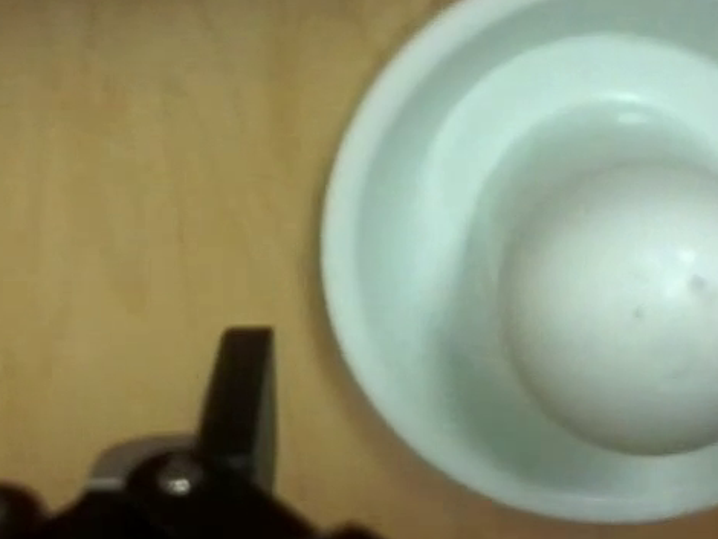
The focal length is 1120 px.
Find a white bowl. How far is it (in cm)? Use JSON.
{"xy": [637, 63], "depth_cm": 19.3}
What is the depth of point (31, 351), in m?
0.22
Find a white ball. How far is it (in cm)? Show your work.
Location: (650, 306)
Edge pixels: (650, 162), (650, 455)
Apparent span = 455 - 162 = 293 px
Physical span ≈ 4.1 cm
Depth = focal length · physical span / apparent span = 1120 · 4.1 / 293 = 15.7 cm
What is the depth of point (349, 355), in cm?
20.8
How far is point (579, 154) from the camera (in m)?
0.20
